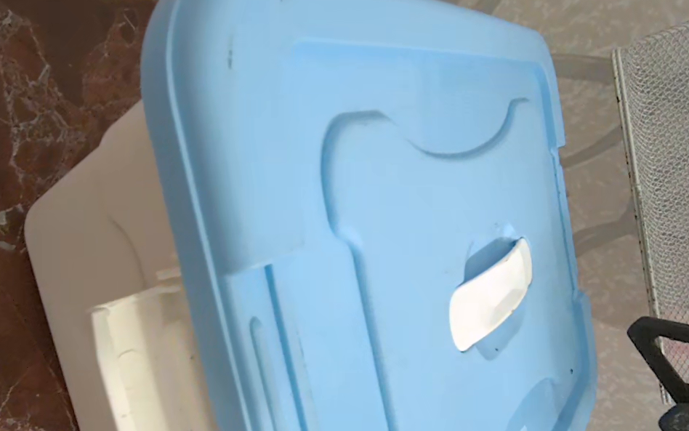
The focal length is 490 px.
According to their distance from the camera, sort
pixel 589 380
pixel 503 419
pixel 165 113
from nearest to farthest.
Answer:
pixel 165 113 < pixel 503 419 < pixel 589 380

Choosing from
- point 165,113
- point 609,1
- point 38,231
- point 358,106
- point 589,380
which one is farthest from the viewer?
point 609,1

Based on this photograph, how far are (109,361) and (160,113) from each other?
0.061 meters

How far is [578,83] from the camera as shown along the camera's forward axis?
65.5 cm

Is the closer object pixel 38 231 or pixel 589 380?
pixel 38 231

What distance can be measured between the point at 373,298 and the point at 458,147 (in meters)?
0.103

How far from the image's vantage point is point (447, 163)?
22.1 cm

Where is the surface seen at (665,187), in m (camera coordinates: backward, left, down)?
(-0.629, -0.338, -0.020)

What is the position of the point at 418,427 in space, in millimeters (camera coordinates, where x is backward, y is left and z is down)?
(-171, -25, 70)

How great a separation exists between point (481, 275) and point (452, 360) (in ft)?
0.148

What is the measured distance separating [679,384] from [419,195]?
0.279 meters

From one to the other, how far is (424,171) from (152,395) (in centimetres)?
12.8

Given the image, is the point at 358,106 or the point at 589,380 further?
the point at 589,380

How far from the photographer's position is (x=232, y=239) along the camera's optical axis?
113mm

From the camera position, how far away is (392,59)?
19.4cm

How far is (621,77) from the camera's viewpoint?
53.2 centimetres

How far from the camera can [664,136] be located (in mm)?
620

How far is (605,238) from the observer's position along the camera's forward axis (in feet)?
2.216

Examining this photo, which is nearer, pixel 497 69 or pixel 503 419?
pixel 503 419

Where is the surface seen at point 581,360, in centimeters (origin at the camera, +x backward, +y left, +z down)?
(-37.0, -16.0, 9.7)

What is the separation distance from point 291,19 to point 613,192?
0.615 meters

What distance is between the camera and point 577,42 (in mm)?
646

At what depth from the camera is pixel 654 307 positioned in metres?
0.556
